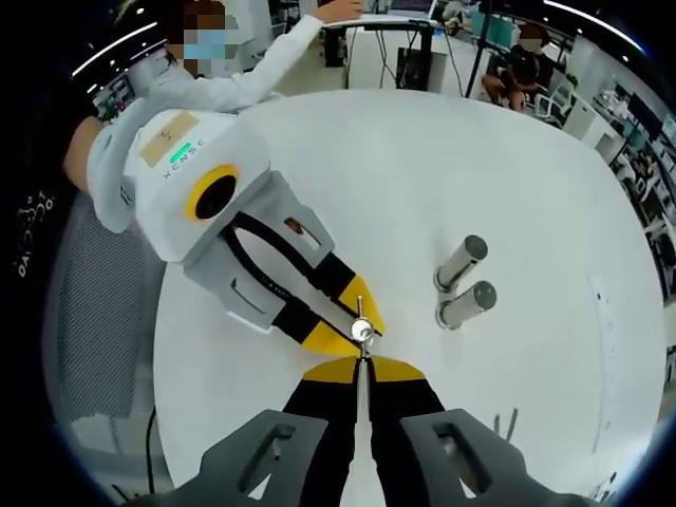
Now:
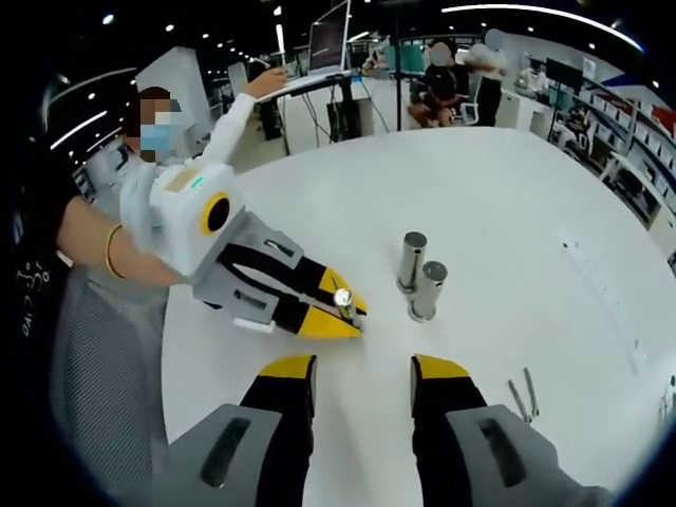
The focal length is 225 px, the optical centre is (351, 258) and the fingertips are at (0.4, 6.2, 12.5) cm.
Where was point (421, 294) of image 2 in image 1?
[458, 304]
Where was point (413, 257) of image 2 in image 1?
[465, 263]
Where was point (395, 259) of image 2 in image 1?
[441, 253]
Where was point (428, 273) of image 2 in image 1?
[478, 295]
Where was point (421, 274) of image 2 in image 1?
[470, 290]
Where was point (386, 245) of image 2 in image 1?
[433, 228]
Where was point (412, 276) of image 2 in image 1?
[454, 277]
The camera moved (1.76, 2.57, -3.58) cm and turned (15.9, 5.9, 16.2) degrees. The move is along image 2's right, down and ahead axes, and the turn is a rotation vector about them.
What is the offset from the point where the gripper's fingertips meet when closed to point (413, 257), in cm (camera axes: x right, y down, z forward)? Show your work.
In image 1: (465, 263)
Lens distortion: small
Without the rotation = (465, 263) rotated by (-15.9, -5.9, -16.2) degrees = (446, 296)
Disparity in y = 296 - 257 = 39 px
Pixels from centre = 296 - 258 = 38 px
Depth = (focal length * move down - pixels from centre * move ahead) / disparity = (225 * 2.57 - 38 * (-3.58)) / 39 = (578.25 - (-136.04)) / 39 = 714.29 / 39 = 18.3 cm
Right of the camera ≈ 5.2 cm
Down from the camera ≈ -0.1 cm
Offset = (right, down, depth) - fingertips = (5.2, -0.1, 18.3) - (0.4, 6.2, 12.5) = (4.8, -6.3, 5.8) cm
If I closed now, would that point be between the fingertips? no
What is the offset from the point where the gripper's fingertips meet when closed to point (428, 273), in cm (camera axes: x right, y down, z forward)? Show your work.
In image 1: (478, 295)
Lens distortion: large, but it has little effect on this depth
Without the rotation = (478, 295) rotated by (-15.9, -5.9, -16.2) degrees = (470, 323)
Disparity in y = 323 - 273 = 50 px
Pixels from centre = 323 - 258 = 65 px
Depth = (focal length * move down - pixels from centre * move ahead) / disparity = (225 * 2.57 - 65 * (-3.58)) / 50 = (578.25 - (-232.7)) / 50 = 810.95 / 50 = 16.2 cm
Right of the camera ≈ 5.8 cm
Down from the camera ≈ 1.1 cm
Offset = (right, down, depth) - fingertips = (5.8, 1.1, 16.2) - (0.4, 6.2, 12.5) = (5.4, -5.1, 3.7) cm
If I closed now, would that point be between the fingertips? no
